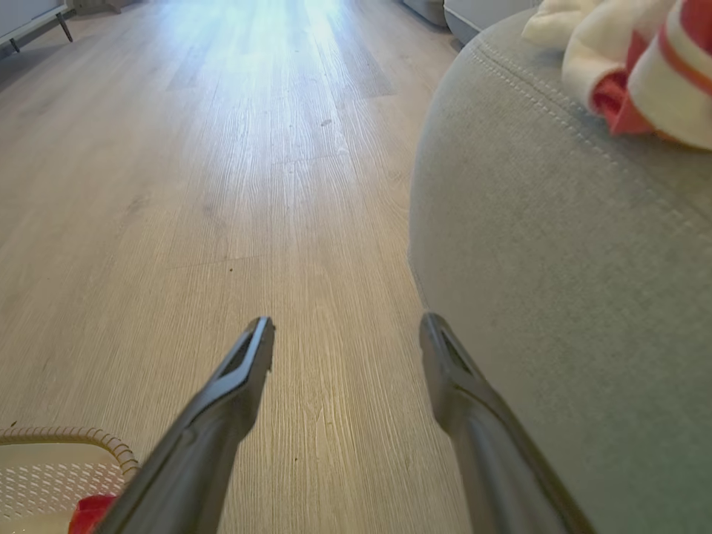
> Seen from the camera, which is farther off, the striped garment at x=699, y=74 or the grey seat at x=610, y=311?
The grey seat
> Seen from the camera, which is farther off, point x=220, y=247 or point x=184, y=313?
Point x=220, y=247
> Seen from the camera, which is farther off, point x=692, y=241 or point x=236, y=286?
Point x=236, y=286
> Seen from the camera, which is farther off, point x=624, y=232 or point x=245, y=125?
Point x=245, y=125
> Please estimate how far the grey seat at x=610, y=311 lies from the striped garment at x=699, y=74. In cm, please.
~8.0 cm
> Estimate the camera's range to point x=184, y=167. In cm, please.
~86.7 cm
